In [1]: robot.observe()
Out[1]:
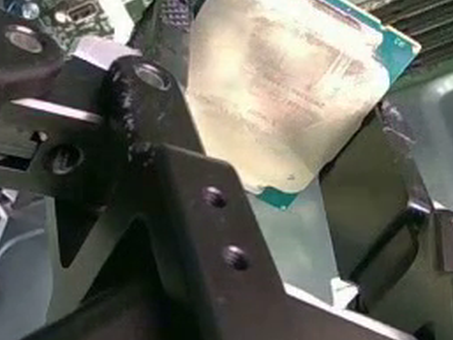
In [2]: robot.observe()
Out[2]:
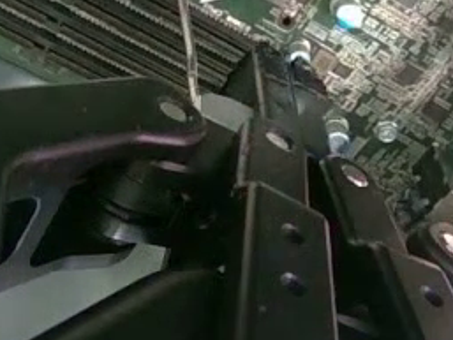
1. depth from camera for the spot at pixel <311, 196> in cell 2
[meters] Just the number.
0.122
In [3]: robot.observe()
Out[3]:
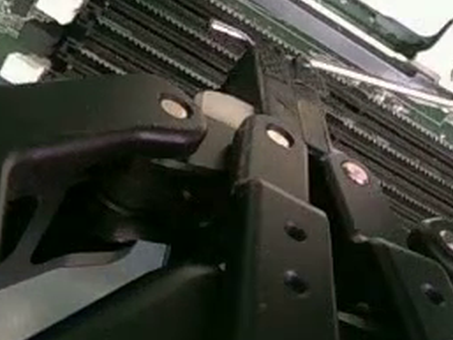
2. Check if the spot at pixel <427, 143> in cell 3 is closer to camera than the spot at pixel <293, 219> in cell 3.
No.
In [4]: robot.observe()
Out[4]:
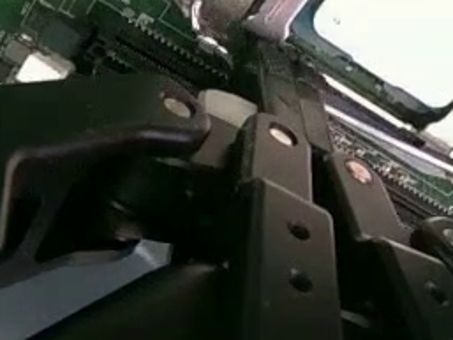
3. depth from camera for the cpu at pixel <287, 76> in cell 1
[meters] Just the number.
0.136
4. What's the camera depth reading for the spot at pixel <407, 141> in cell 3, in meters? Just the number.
0.190
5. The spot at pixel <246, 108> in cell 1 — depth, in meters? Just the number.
0.138
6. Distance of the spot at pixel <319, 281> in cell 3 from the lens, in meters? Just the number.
0.086
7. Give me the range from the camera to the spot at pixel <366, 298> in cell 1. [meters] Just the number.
0.124
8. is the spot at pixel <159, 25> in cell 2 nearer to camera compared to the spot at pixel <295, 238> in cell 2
No.
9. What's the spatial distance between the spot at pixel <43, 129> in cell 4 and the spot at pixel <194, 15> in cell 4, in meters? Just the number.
0.064
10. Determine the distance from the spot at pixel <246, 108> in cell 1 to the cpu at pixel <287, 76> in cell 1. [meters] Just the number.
0.010
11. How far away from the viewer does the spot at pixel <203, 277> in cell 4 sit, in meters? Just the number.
0.087
